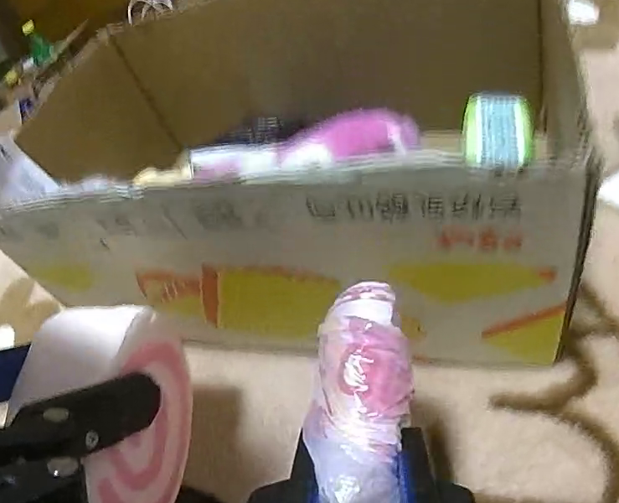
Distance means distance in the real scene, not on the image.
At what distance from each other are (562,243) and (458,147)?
152 millimetres

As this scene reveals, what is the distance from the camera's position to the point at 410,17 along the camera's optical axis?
22.8 cm

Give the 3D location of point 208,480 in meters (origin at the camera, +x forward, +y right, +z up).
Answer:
(0.199, -0.044, -0.095)

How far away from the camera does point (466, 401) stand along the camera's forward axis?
18.8cm

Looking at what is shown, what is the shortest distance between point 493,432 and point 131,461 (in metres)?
0.13

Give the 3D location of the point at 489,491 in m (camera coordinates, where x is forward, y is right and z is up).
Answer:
(0.163, 0.064, -0.086)

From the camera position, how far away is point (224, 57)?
0.27 meters

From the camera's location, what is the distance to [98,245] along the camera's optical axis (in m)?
0.18

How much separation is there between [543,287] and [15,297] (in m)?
0.34

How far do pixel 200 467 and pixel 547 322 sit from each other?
0.15 meters

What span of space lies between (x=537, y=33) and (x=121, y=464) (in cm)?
24.4

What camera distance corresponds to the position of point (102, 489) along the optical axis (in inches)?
5.17

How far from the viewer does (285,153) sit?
16.6cm

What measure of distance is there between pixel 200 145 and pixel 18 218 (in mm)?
171

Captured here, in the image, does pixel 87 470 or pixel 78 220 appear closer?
pixel 87 470

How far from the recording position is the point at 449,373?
19.8 centimetres

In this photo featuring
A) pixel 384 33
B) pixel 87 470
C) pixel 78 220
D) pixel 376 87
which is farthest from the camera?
pixel 376 87

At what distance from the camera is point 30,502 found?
0.259ft

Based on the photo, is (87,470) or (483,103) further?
(483,103)

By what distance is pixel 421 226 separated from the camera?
0.443 ft

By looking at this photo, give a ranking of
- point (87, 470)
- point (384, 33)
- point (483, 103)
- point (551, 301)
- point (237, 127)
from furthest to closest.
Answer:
point (237, 127) > point (384, 33) > point (483, 103) > point (551, 301) > point (87, 470)

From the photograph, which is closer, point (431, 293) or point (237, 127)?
point (431, 293)

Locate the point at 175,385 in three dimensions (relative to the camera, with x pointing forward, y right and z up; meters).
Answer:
(0.172, -0.047, -0.045)
